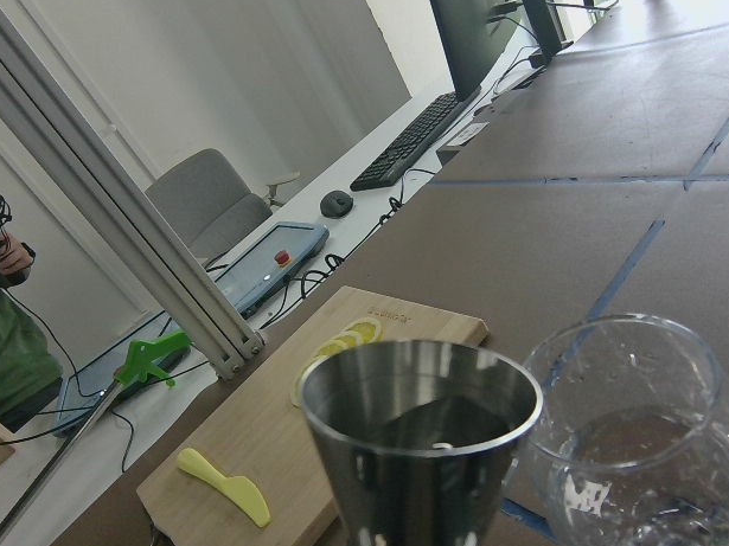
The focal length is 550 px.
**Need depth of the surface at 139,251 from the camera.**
Roughly 60.7 centimetres

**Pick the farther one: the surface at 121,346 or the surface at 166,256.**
The surface at 121,346

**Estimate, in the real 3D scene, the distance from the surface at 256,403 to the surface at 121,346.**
Roughly 71.3 centimetres

